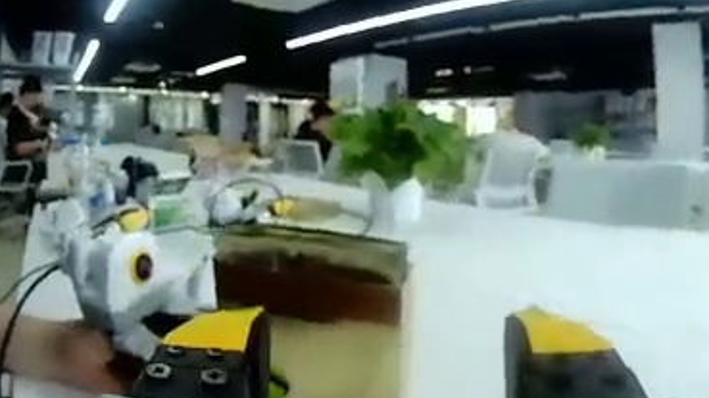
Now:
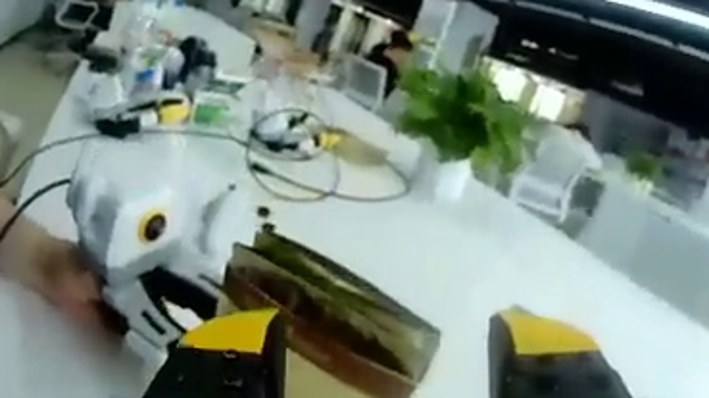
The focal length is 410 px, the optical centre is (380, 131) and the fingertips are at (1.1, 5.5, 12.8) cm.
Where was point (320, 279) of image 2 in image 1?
[292, 237]
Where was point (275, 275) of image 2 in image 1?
[254, 250]
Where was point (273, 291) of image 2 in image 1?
[257, 262]
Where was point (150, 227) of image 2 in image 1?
[140, 267]
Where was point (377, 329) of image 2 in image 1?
[362, 255]
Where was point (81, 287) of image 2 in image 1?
[93, 348]
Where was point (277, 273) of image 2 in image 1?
[256, 246]
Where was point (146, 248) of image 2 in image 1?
[142, 290]
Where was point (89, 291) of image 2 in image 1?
[101, 350]
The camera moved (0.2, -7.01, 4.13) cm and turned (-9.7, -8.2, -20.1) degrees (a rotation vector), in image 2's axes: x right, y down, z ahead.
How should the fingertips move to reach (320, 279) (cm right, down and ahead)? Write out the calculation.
In image 1: (292, 237)
Lens distortion: small
With the camera's turn undone = (292, 237) rotated by (9.7, 8.2, 20.1) degrees = (335, 140)
Shift in y = 140 - 279 = -139 px
Pixels from centre = 140 - 131 = 9 px
Depth = (focal length * move down - pixels from centre * move ahead) / shift = (410 * (-7.01) - 9 * 4.13) / (-139) = (-2874.1 - 37.17) / (-139) = -2911.27 / (-139) = 20.9 cm
Right of the camera: about -3.3 cm
Down from the camera: about 8.0 cm
From the fingertips = (right, down, depth) - fingertips = (-3.3, 8.0, 20.9) - (1.1, 5.5, 12.8) = (-4.4, 2.5, 8.1) cm
If I closed now, would that point be between the fingertips? no
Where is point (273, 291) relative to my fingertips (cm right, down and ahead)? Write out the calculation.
In image 1: (257, 262)
Lens distortion: large, but it has little effect on this depth
With the camera's turn undone = (257, 262) rotated by (9.7, 8.2, 20.1) degrees = (297, 150)
Shift in y = 150 - 291 = -141 px
Pixels from centre = 150 - 131 = 19 px
Depth = (focal length * move down - pixels from centre * move ahead) / shift = (410 * (-7.01) - 19 * 4.13) / (-141) = (-2874.1 - 78.47) / (-141) = -2952.57 / (-141) = 20.9 cm
Right of the camera: about -5.9 cm
Down from the camera: about 8.9 cm
From the fingertips = (right, down, depth) - fingertips = (-5.9, 8.9, 20.9) - (1.1, 5.5, 12.8) = (-7.0, 3.4, 8.1) cm
If I closed now, would that point be between the fingertips? no
